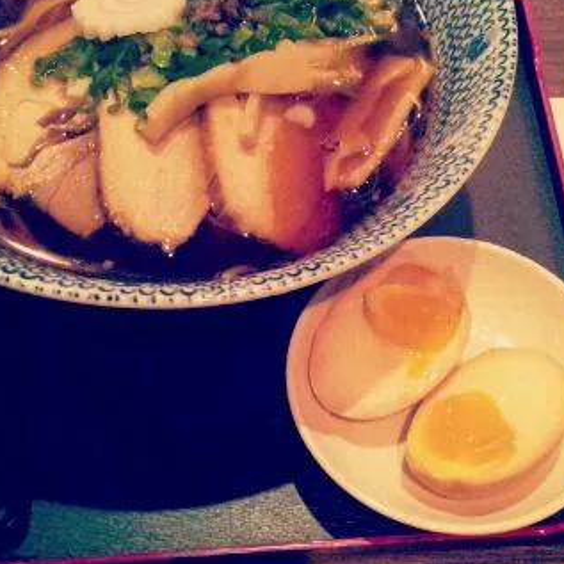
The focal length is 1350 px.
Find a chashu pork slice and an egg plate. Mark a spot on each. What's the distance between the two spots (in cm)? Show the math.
Chashu pork slice: at (24, 141), depth ≈ 46.9 cm
Egg plate: at (493, 322), depth ≈ 47.7 cm
Gap across the image ≈ 17.6 cm
Depth gap = 47.7 − 46.9 = 0.8 cm
Straight-line distance = √(gap across the image² + depth gap²) = √(17.6² + 0.8²) = 17.6 cm
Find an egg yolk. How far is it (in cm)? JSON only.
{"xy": [415, 308], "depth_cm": 45.2}
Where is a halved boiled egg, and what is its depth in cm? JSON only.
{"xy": [490, 424], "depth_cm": 43.4}
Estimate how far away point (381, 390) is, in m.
0.440
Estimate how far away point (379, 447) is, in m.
0.445
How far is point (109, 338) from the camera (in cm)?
45.9
